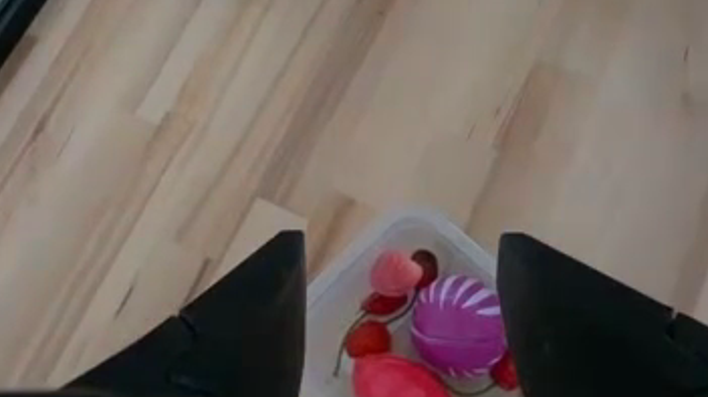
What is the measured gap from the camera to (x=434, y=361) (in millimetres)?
362

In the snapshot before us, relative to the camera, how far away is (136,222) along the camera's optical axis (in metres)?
0.454

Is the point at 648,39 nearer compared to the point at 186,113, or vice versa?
the point at 648,39

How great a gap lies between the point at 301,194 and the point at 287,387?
1.157 feet

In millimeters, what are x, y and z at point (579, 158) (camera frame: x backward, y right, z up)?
(-420, 145, 26)

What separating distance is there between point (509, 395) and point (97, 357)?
0.853 ft

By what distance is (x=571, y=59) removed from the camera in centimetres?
44.1

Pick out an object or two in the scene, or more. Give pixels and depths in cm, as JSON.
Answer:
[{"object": "purple-white ball", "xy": [458, 329], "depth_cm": 35.4}]

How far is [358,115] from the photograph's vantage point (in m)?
0.453

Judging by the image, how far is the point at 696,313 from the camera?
38.3cm

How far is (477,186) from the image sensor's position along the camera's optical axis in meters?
0.425

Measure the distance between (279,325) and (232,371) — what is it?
0.061ft

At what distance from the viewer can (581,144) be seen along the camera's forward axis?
16.65 inches

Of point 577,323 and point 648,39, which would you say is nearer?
point 577,323

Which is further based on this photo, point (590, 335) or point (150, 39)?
point (150, 39)

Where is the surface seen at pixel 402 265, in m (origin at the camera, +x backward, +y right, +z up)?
(-0.380, 0.027, -0.038)

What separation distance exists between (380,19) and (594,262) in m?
0.224

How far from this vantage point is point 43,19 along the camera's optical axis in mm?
521
